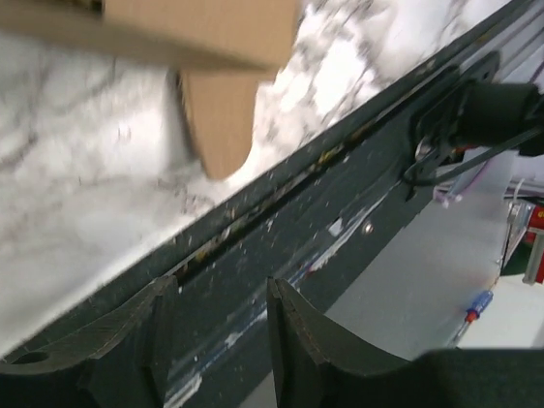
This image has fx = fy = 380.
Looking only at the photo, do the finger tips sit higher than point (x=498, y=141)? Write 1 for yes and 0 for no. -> 0.
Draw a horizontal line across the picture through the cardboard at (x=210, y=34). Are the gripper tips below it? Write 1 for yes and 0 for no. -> 1.
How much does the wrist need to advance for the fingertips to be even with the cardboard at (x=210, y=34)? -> 2.5 cm.
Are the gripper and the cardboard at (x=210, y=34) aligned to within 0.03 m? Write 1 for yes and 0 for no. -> 0
